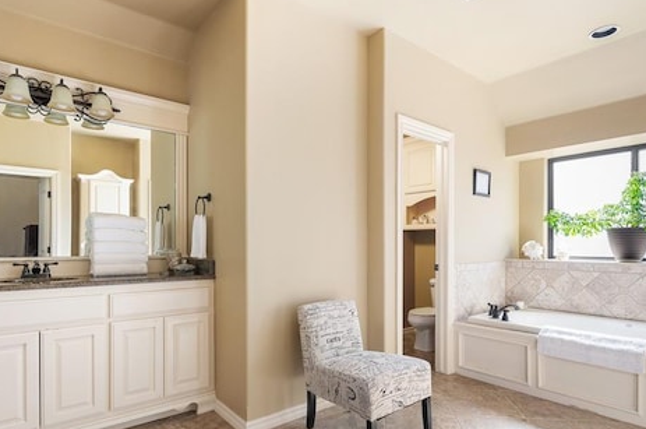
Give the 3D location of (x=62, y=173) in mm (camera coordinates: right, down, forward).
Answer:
(-1783, -264, 2612)

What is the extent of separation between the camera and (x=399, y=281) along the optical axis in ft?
9.49

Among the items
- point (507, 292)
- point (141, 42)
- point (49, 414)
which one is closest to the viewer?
point (49, 414)

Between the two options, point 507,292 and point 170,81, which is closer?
point 170,81

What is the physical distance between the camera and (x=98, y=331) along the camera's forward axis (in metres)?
2.20

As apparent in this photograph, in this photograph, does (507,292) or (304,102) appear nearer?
(304,102)

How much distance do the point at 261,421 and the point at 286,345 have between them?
48 cm

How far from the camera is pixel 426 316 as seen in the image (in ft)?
12.5

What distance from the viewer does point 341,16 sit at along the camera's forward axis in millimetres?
2809

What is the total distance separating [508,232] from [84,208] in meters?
3.95

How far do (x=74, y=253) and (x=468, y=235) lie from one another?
3.25m

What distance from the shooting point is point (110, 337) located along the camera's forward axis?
2.23 m

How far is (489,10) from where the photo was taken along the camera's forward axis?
107 inches

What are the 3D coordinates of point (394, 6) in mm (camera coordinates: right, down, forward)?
(489, -1410, 2699)

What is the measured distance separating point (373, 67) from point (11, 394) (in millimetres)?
3112

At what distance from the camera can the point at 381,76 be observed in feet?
9.67

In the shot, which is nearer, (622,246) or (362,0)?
(362,0)

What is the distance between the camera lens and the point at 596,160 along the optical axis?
152 inches

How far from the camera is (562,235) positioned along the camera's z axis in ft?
12.8

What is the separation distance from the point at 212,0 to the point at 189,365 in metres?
2.47

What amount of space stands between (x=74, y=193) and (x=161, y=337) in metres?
1.16

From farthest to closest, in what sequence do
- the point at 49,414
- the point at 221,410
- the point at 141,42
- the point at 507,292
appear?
the point at 507,292
the point at 141,42
the point at 221,410
the point at 49,414

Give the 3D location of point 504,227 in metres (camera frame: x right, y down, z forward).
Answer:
(1.95, 0.15, 4.01)
